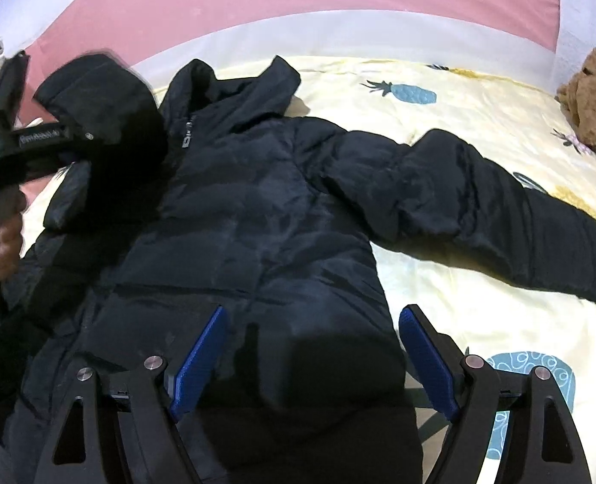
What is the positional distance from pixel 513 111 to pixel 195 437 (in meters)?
0.786

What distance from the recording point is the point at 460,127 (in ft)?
1.234

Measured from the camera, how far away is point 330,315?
0.160 m

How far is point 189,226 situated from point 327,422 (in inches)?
7.78

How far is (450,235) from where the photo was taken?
0.582 ft

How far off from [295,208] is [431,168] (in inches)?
5.00

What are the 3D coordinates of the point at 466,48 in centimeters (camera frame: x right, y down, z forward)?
(49.0, -57.4, 50.0)

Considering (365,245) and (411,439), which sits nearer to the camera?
(411,439)

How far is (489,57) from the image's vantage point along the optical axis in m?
0.493

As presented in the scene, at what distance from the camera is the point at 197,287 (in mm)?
185

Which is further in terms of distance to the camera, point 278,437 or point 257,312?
point 257,312

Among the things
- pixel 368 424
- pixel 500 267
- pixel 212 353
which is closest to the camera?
pixel 212 353

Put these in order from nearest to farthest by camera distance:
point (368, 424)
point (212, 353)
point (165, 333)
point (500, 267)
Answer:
point (212, 353), point (368, 424), point (165, 333), point (500, 267)

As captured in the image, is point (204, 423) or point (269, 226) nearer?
point (204, 423)

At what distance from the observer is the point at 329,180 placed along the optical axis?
238 millimetres

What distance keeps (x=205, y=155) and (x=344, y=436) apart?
0.329 m

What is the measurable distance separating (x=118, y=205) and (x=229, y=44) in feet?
2.137

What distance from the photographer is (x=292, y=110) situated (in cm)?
45.6

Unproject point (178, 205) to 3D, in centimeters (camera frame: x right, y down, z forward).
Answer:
(-12.6, -3.8, 25.7)

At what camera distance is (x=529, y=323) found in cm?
15.4

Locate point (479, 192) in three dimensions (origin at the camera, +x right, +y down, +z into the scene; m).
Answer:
(0.157, -0.043, 0.188)

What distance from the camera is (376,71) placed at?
56.1cm

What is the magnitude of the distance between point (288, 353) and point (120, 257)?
192 mm
